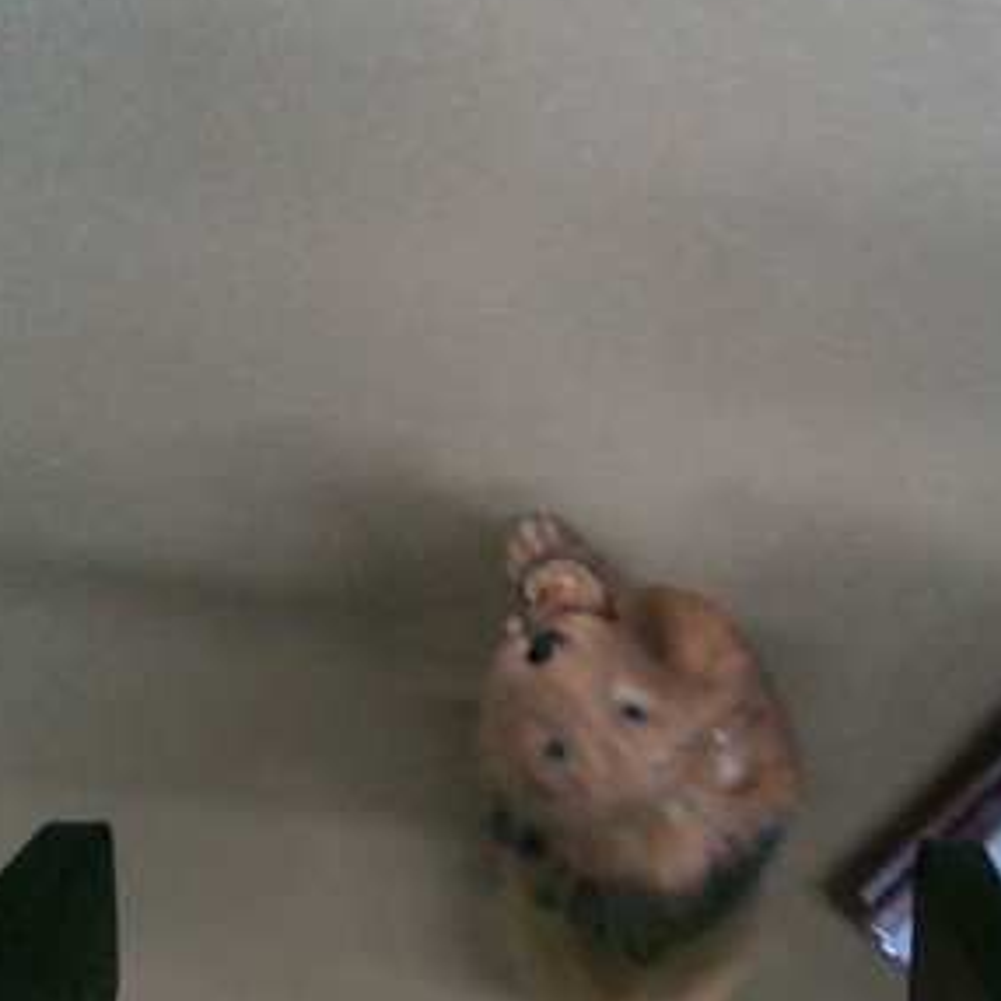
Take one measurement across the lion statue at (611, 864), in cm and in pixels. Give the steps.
Actual span ≈ 3.2 cm
Edge pixels: (496, 846), (762, 889)
Span in pixels = √((762 - 496)² + (889 - 846)²) = 269 px
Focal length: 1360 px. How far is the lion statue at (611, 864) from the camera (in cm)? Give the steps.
Depth = focal length · actual span / span in pixels = 1360 · 3.2 / 269 = 16.2 cm
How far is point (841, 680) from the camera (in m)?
0.20
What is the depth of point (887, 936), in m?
0.20
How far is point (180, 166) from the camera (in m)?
0.18
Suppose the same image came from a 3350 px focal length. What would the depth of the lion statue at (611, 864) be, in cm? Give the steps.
Depth = focal length · actual span / span in pixels = 3350 · 3.2 / 269 = 39.9 cm
